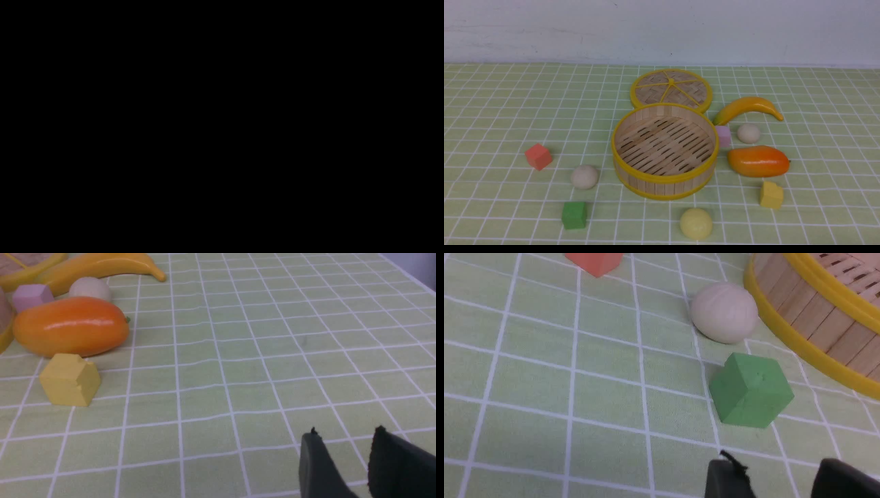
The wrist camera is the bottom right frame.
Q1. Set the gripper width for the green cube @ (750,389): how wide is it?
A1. 5.7 centimeters.

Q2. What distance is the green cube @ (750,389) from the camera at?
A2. 27.5 centimeters.

